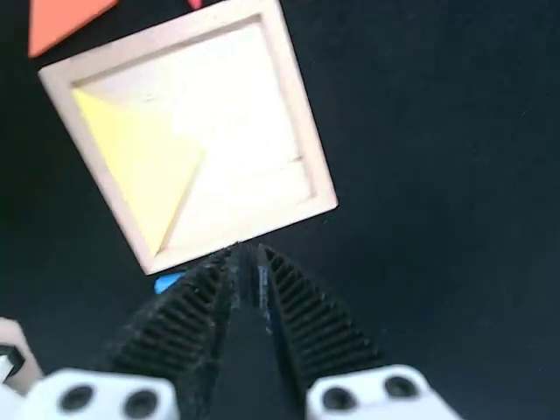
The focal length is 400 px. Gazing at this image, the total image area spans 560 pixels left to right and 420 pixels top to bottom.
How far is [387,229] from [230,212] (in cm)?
10.4

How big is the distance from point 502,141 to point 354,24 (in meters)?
0.123

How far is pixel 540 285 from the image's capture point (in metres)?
0.299

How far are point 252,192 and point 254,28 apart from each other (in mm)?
89

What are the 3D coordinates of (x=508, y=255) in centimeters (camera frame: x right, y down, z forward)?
(16.7, 3.7, 28.5)

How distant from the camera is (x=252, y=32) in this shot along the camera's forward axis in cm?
20.7

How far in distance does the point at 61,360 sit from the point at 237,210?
14.8 centimetres

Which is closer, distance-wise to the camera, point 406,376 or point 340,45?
point 406,376

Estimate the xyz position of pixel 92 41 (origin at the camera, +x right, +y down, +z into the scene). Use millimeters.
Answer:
(-91, -81, 199)

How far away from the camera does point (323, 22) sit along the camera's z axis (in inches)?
8.40

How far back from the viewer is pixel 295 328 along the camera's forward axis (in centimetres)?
9.5

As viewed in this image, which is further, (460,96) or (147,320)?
(460,96)

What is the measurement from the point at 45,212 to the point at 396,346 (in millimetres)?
251

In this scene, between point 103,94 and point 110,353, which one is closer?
point 110,353

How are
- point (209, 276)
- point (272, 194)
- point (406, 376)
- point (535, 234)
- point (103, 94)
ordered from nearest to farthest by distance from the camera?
point (406, 376) < point (209, 276) < point (103, 94) < point (272, 194) < point (535, 234)

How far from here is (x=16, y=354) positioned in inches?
9.57

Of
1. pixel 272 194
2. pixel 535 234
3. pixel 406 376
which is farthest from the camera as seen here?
pixel 535 234

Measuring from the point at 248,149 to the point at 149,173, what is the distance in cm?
5.7

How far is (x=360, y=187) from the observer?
248 millimetres

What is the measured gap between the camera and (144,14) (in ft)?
0.652

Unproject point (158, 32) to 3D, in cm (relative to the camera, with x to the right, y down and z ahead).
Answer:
(-5.8, -8.5, 19.9)

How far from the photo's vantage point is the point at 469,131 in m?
0.248

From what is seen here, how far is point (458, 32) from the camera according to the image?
0.227 metres
